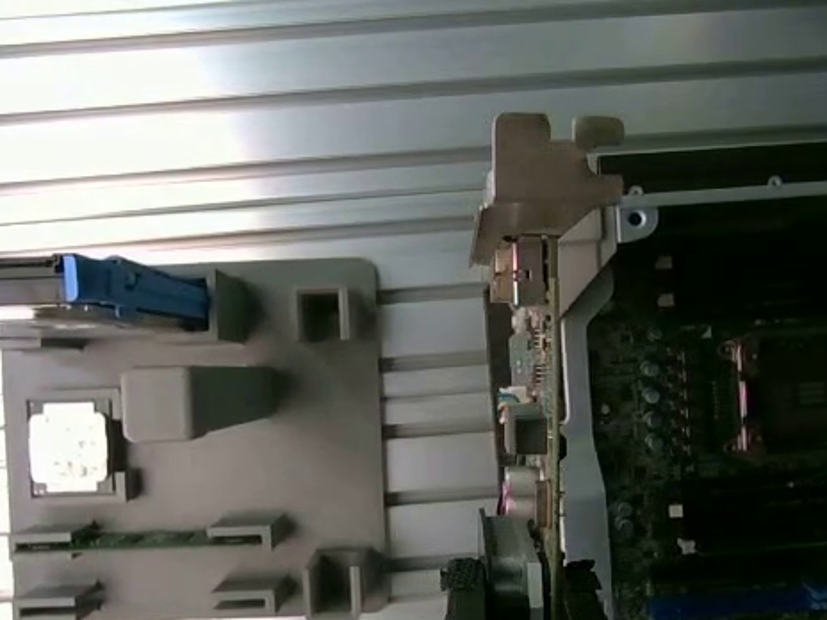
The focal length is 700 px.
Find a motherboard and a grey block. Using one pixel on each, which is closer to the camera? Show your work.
Motherboard: at (822, 385), depth ≈ 39.8 cm
Grey block: at (171, 403), depth ≈ 26.9 cm
Compare the depths: 26.9 < 39.8
Answer: grey block
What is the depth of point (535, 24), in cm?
41.6
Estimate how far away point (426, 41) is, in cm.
41.6
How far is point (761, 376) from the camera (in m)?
0.397
